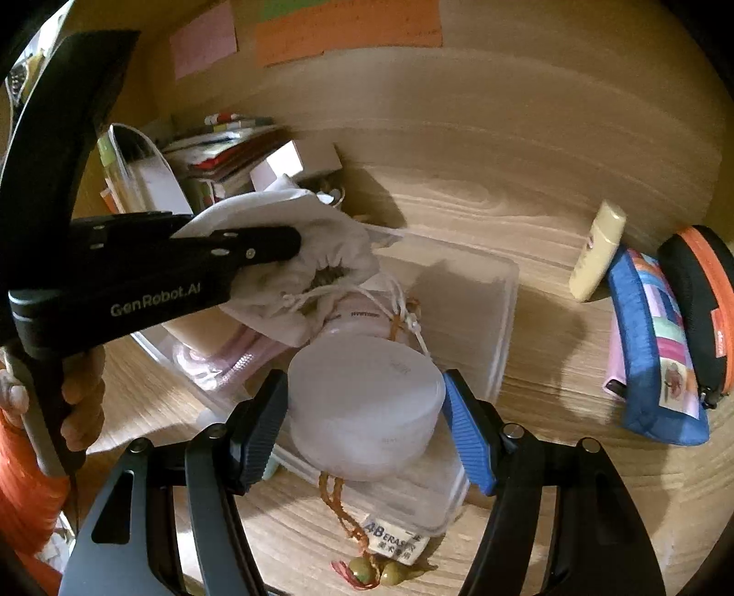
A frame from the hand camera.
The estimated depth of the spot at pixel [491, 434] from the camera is 0.07 m.
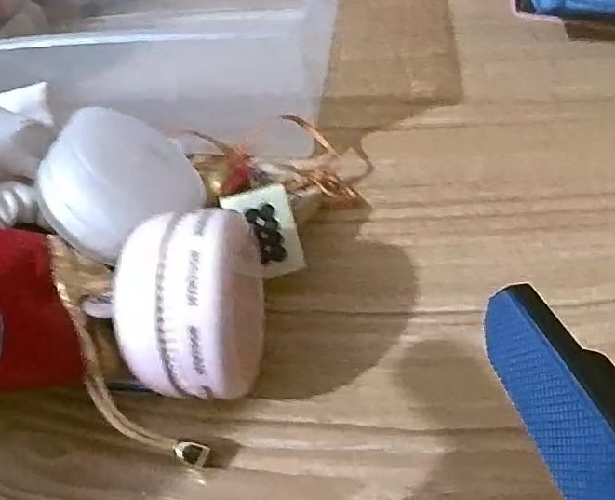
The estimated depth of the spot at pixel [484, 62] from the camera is 0.30 m.
